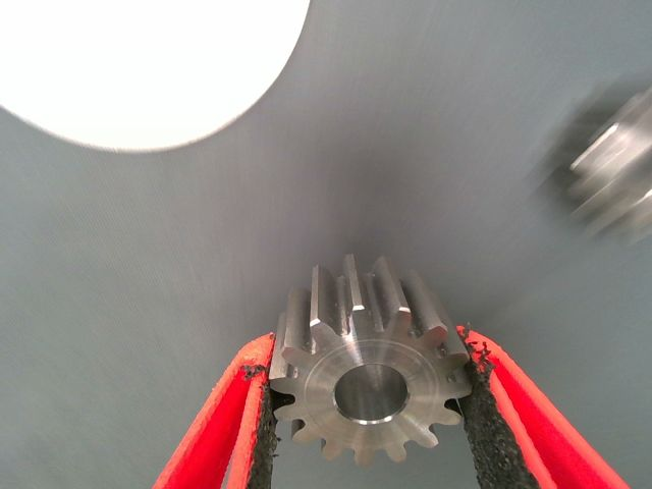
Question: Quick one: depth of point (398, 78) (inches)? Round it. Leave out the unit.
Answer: 6

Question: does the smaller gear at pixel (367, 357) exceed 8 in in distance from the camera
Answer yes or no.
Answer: No

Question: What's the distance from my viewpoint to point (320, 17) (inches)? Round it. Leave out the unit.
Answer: 5

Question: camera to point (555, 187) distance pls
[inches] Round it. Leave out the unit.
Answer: 6

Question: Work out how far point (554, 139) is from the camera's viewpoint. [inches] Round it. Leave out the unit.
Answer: 6

